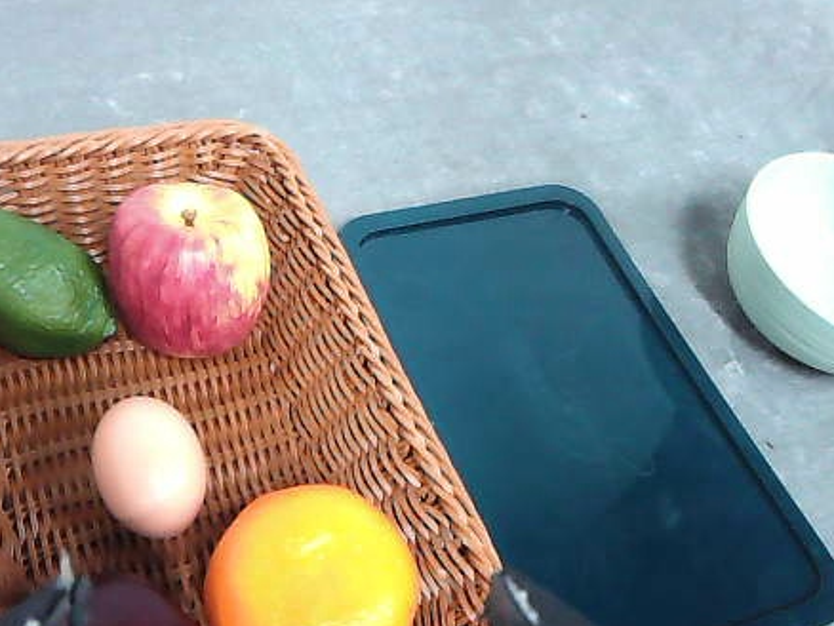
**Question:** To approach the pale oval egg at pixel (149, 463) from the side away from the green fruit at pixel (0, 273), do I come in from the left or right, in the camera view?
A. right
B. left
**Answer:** A. right

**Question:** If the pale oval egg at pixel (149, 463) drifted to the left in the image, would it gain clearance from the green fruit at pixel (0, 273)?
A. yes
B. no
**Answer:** B. no

